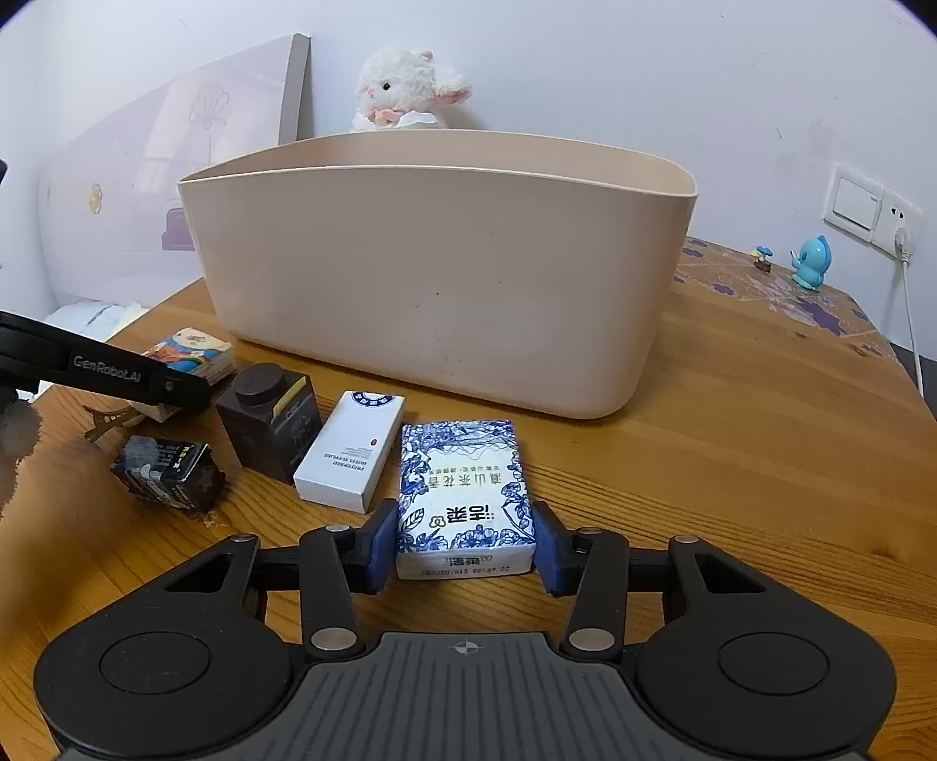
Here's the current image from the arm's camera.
Q1. Assuming they are the same real size, which would fill more of this camera's frame, the small dark packet located at x=167, y=471 or the blue figurine?
Options: the small dark packet | the blue figurine
A1. the small dark packet

Q2. Pulled directly away from the camera, would the small dark packet located at x=167, y=471 lead the way ahead of the blue figurine?
Options: no | yes
A2. no

Q3. Suppose a caption reads 'the dark square bottle located at x=270, y=422 appears on the right side of the blue figurine'. Is the caption in error?
Options: no | yes
A3. yes

Q4. Tapping the blue figurine on its right side as the camera sees it: will that move the blue figurine away from the dark square bottle located at x=270, y=422?
Options: no | yes
A4. no

Q5. If this photo were turned upside down, would the small dark packet located at x=167, y=471 show up to the left or right of the blue-and-white floral tissue pack?
Options: right | left
A5. right

Q6. Suppose the blue-and-white floral tissue pack is pushed on its right side, camera view. Does it slide toward the small dark packet located at x=167, y=471?
Options: yes | no
A6. yes

